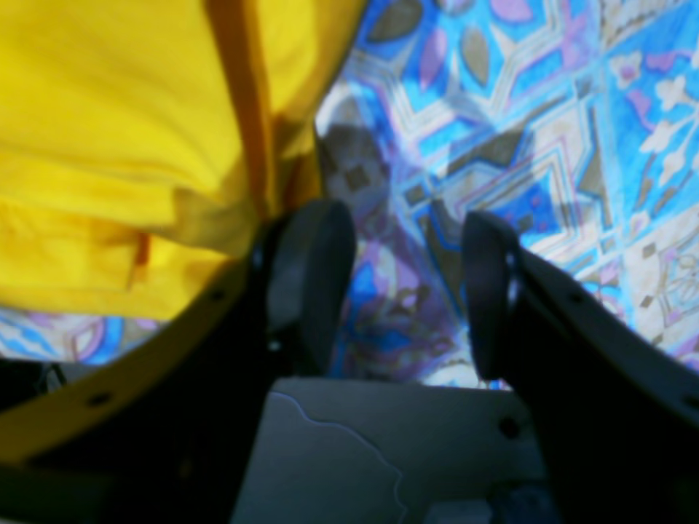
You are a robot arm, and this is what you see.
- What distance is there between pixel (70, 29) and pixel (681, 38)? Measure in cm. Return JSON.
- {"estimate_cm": 19.7}
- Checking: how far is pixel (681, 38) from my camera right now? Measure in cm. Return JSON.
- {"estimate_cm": 13.6}
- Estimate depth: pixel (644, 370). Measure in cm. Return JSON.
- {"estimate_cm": 5.5}
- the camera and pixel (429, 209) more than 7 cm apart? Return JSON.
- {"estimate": true}
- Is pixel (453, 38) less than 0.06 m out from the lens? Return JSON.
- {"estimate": false}
